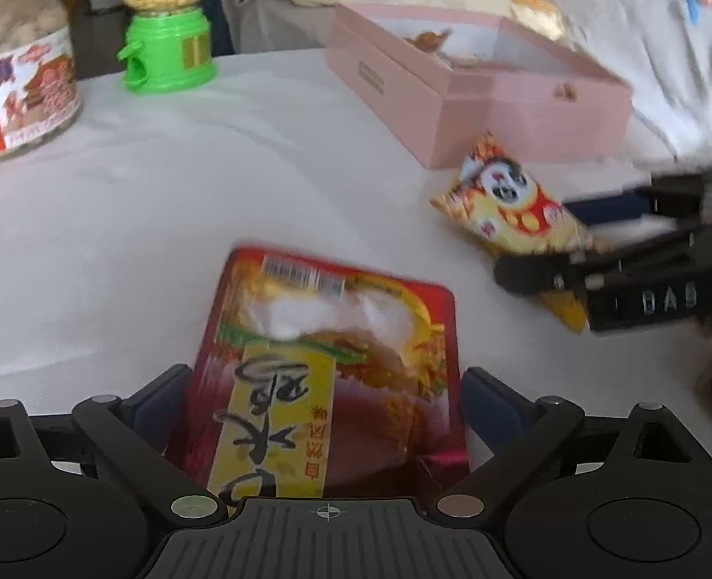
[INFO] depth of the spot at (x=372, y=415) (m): 0.13
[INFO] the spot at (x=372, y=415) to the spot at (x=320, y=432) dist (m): 0.02
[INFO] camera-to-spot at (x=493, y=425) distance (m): 0.11
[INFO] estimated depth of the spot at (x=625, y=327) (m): 0.13
